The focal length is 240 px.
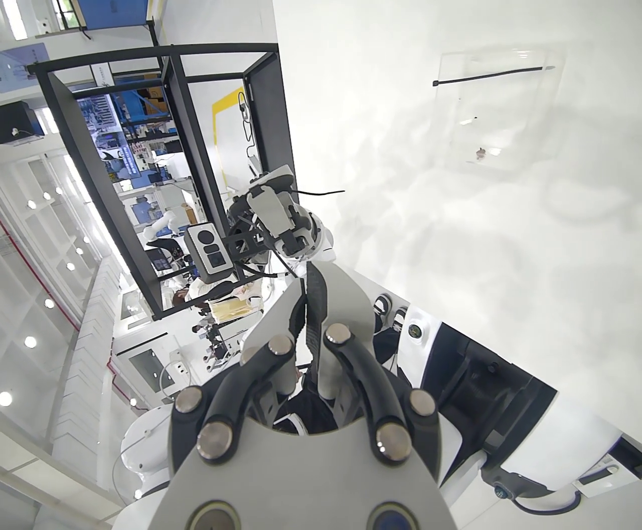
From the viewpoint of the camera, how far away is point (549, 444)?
52.9cm

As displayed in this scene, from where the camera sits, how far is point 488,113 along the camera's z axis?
22.9 centimetres

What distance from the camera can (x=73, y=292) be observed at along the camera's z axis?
410.1 cm

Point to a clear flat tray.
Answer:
(452, 126)

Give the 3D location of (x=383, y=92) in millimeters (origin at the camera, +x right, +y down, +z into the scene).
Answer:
(97, -239, 315)

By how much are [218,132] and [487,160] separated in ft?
10.705

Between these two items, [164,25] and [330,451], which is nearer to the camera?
[330,451]

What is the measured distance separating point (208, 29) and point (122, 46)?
2151 millimetres

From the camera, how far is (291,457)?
57 millimetres

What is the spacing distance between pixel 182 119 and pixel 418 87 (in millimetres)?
862

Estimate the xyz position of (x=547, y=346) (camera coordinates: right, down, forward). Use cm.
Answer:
(27.2, 9.0, 26.4)

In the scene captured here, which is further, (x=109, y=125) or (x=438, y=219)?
(x=109, y=125)

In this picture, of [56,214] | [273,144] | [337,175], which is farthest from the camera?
[56,214]

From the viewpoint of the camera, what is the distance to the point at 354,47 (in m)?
0.322

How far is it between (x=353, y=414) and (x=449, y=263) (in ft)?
1.058

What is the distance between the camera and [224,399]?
2.65 inches

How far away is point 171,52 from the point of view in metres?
0.622

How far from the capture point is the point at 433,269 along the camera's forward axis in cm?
36.3
